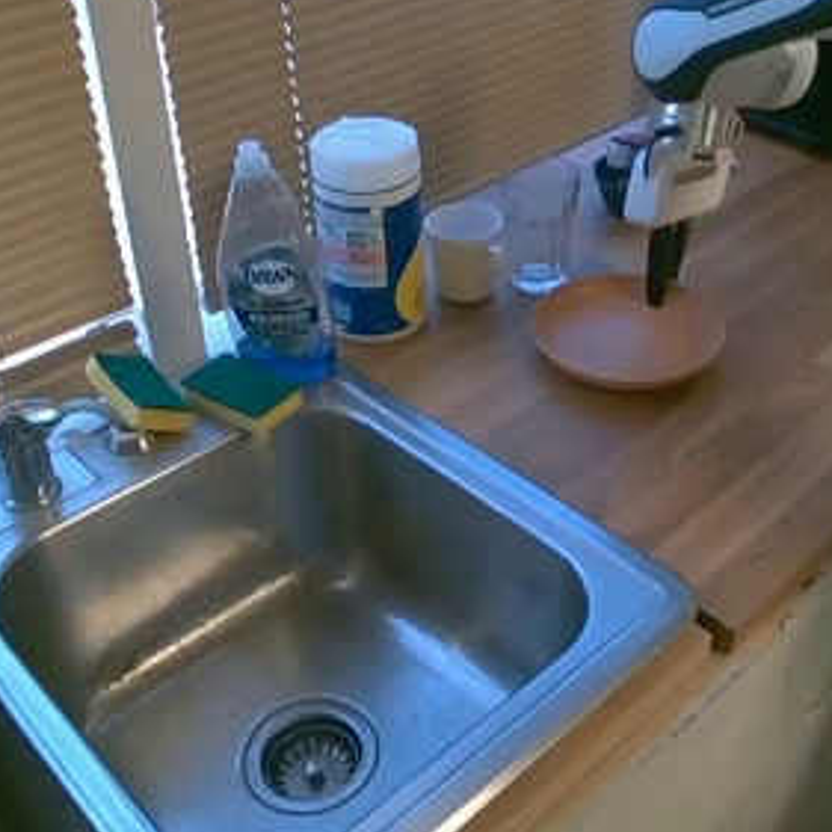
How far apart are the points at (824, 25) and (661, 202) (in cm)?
27.3
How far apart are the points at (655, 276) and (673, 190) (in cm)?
10.7
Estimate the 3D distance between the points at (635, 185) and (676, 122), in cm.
8.2
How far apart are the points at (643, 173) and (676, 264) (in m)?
0.155
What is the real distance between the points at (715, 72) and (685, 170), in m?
0.178
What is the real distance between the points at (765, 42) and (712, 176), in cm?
30.2
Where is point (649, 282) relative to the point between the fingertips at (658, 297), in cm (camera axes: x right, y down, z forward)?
-1.3, -1.6, -2.0
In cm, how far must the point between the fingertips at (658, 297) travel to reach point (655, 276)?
3.5
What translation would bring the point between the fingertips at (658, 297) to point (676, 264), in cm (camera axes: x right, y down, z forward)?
1.8, -3.5, -0.4
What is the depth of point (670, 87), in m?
1.060
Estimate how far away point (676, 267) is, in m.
1.266
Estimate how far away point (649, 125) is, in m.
1.210
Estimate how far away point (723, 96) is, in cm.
108.0
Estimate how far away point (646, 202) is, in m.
1.152
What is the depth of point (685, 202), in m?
1.216
